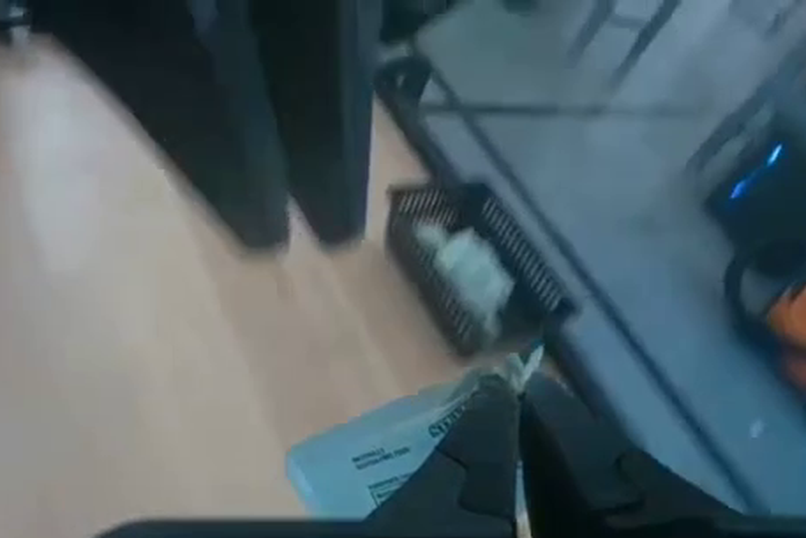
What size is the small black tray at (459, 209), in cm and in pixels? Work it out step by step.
Actual size ≈ 15.6 cm
Edges: (421, 185), (521, 339)
Apparent size = sqrt((521 - 421)^2 + (339 - 185)^2) = 184 px
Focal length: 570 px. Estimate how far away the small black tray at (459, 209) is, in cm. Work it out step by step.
Depth = focal length * actual size / apparent size = 570 * 15.6 / 184 = 48.3 cm
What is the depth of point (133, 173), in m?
0.425
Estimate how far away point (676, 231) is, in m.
2.532
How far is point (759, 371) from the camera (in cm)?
217.3
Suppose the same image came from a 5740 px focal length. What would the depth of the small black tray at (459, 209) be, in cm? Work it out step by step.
Depth = focal length * actual size / apparent size = 5740 * 15.6 / 184 = 486.7 cm
